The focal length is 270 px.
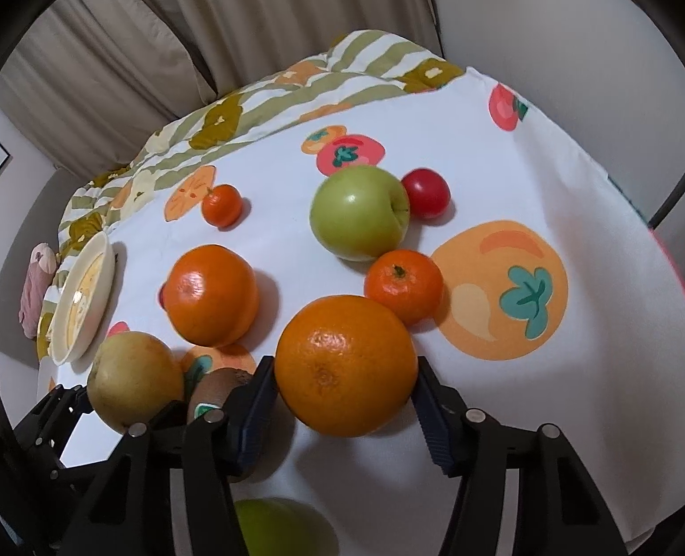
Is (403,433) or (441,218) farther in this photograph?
(441,218)

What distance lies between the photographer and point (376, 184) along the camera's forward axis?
127 millimetres

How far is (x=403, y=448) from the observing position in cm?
10.9

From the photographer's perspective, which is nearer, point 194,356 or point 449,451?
point 449,451

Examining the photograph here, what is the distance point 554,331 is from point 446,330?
6.2 cm

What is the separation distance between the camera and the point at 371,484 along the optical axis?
0.10m

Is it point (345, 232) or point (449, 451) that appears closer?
point (449, 451)

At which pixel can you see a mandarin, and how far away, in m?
(403, 285), 0.118 m

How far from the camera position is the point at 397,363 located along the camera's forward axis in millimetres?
97

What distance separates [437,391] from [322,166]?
0.638 ft

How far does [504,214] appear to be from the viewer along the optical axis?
0.493 feet

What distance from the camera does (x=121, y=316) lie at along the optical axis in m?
0.22

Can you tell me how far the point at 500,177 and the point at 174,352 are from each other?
0.28 metres

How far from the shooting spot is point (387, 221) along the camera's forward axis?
129 mm

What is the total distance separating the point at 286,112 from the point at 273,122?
44 millimetres

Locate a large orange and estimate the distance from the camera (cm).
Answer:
[346,365], 9.3 cm

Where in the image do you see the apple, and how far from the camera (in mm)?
[359,212], 127 mm

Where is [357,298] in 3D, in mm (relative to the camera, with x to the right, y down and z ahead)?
(6, 9, 112)

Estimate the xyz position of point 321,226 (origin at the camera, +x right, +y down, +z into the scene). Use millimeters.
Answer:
(-11, -27, 141)

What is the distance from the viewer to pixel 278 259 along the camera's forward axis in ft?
0.60
